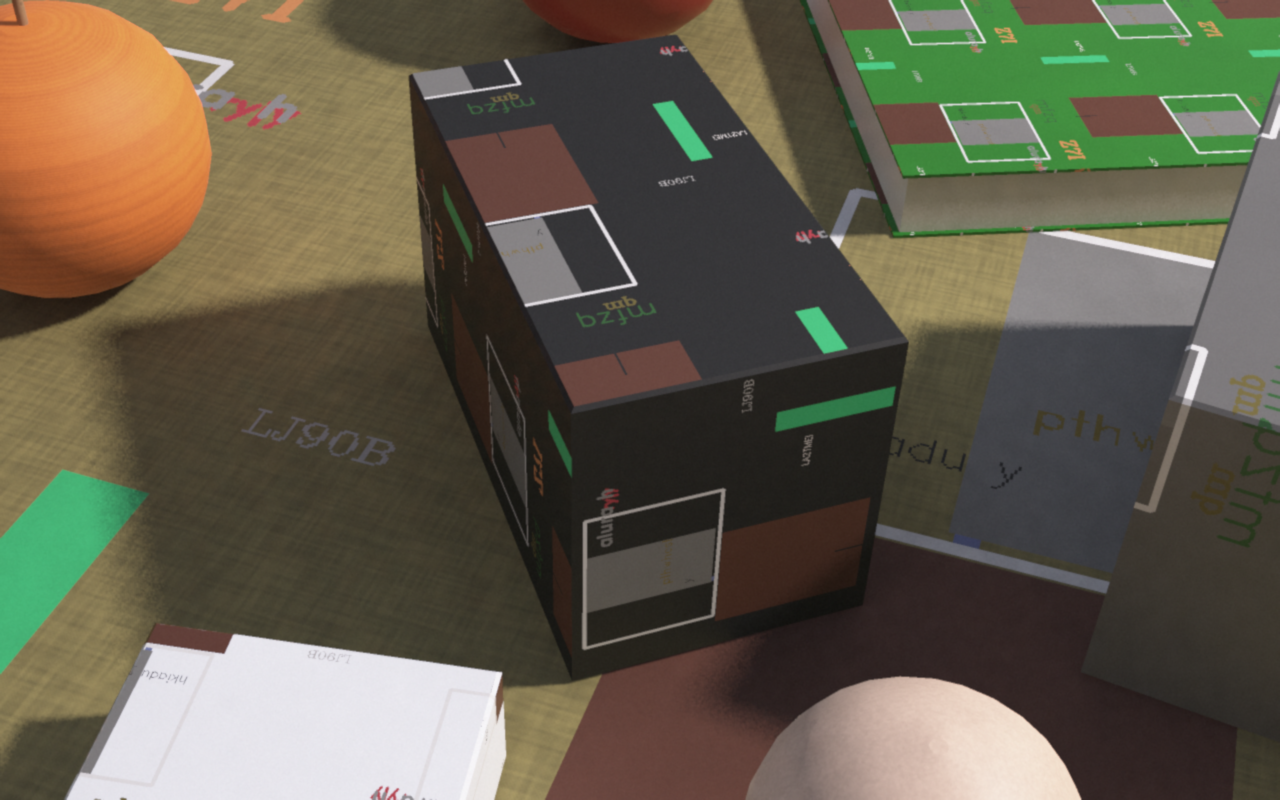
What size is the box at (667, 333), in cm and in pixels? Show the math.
Actual size ~ 13.8 cm
Edge pixels: (593, 47), (746, 635)
Size in the image = sqrt((746 - 593)**2 + (635 - 47)**2) = 608 px
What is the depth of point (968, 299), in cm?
41.9
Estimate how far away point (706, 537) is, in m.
0.305
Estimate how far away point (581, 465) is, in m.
0.281
